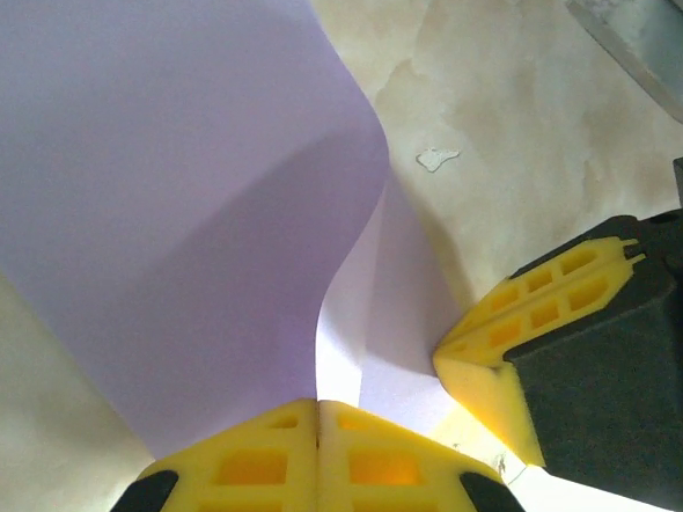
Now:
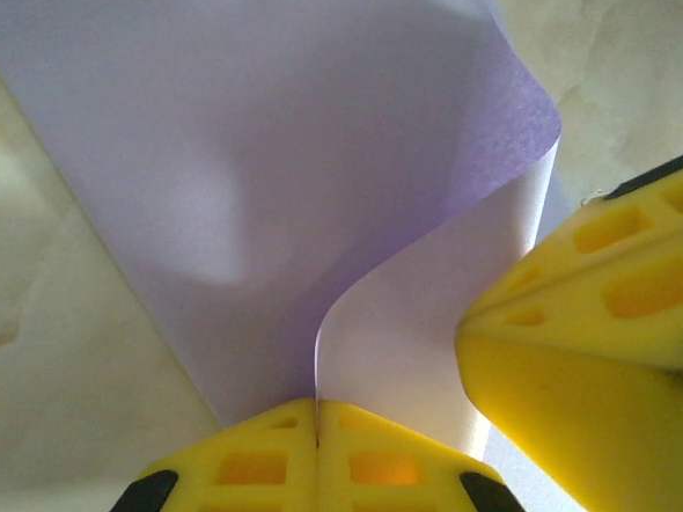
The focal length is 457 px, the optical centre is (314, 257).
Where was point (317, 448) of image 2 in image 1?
on the gripper
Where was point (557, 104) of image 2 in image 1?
[390, 74]
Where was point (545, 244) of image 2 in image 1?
moved
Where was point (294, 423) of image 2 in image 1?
on the gripper
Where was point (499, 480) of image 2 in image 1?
on the gripper
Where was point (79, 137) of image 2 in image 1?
out of view
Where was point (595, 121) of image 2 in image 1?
[426, 90]
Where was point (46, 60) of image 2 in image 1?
out of view
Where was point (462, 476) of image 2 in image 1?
on the gripper
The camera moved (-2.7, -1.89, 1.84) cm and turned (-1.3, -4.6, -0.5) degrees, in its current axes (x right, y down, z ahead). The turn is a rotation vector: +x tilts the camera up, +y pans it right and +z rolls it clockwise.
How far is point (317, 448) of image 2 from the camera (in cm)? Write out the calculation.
Match in image 1: it moves with the camera, so can't triangulate
Depth ≈ 7.1 cm
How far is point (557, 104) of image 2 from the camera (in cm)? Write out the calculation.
Match in image 1: (390, 74)
Lens distortion: small
Without the rotation = (390, 74) rotated by (1.3, 4.6, 0.5) degrees = (431, 59)
Parallax in x = 431 − 557 = -126 px
Pixels from centre = 431 − 314 = 117 px
Depth = (focal length × move right − pixels from centre × move ahead) ÷ parallax = (457 × (-2.7) − 117 × 1.84) ÷ (-126) = (-1233.9 − 215.28) ÷ (-126) = -1449.18 ÷ (-126) = 11.5 cm
